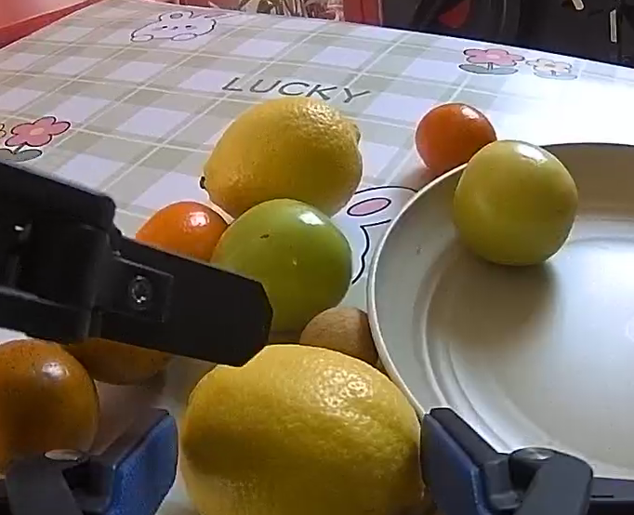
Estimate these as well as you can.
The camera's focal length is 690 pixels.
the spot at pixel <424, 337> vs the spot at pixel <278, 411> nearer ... the spot at pixel <278, 411>
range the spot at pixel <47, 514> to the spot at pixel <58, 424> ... 11.3 centimeters
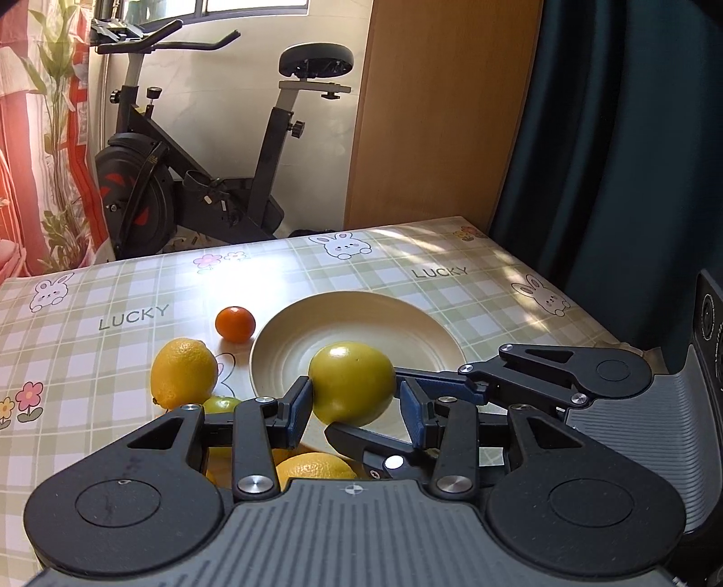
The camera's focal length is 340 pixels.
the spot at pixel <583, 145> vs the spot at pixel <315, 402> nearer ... the spot at pixel <315, 402>
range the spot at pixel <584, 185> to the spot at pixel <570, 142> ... 8.3 centimeters
